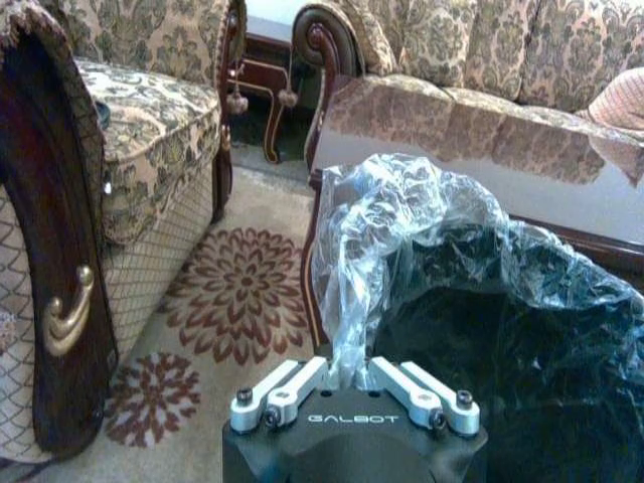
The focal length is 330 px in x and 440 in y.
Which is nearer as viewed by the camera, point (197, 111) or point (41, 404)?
point (41, 404)

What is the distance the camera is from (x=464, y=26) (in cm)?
193.1

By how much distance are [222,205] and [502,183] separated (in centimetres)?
103.5

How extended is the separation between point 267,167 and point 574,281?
1764 millimetres

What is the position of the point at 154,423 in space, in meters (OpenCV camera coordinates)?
(-0.407, 0.323, 0.758)

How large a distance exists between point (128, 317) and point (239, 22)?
0.900 metres

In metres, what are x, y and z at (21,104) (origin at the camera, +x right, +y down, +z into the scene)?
(-0.398, -0.133, 0.422)

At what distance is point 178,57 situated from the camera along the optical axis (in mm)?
1063

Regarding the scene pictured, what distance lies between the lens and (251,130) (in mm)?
1896

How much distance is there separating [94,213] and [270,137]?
4.280 feet

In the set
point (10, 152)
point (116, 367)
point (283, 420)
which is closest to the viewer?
point (283, 420)

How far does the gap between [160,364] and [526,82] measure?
2341 mm

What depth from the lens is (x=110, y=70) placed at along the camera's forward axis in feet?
3.111

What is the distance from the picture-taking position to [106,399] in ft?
2.542

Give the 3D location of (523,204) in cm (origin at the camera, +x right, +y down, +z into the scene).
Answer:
(37.8, -5.2, 62.1)

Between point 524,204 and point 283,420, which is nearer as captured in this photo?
point 283,420

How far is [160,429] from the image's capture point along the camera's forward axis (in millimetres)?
751

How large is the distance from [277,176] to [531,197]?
137.1 cm

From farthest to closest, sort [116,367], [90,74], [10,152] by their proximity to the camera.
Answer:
[90,74]
[116,367]
[10,152]

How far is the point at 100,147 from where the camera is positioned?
570 millimetres

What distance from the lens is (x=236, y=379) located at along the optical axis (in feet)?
2.874

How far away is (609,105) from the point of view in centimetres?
190.2

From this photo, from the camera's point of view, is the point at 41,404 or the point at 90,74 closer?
the point at 41,404
